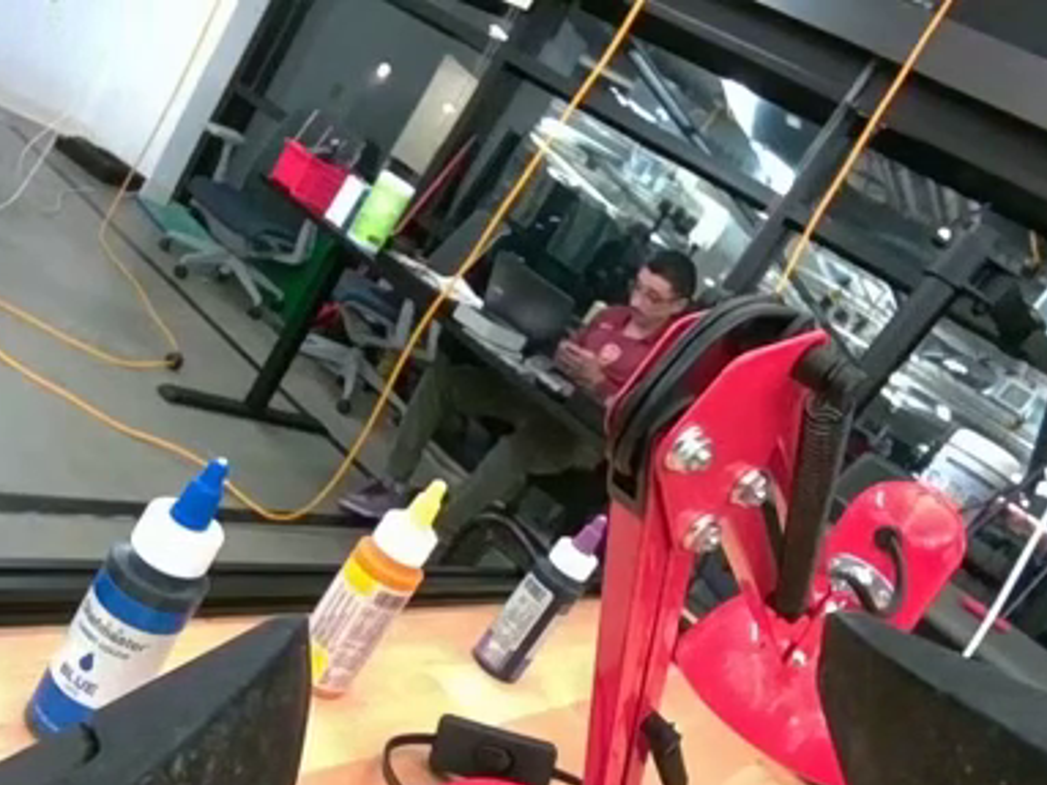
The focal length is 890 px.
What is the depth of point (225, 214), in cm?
325.5
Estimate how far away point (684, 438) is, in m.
0.159
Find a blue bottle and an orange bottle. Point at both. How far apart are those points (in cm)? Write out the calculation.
Blue bottle: at (151, 583), depth ≈ 29.3 cm
Orange bottle: at (378, 583), depth ≈ 41.7 cm
Gap in the image plane ≈ 6.4 cm
Depth gap = 41.7 - 29.3 = 12.4 cm
Distance = √(gap in the image plane² + depth gap²) = √(6.4² + 12.4²) = 14.0 cm
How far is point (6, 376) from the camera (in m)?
2.399
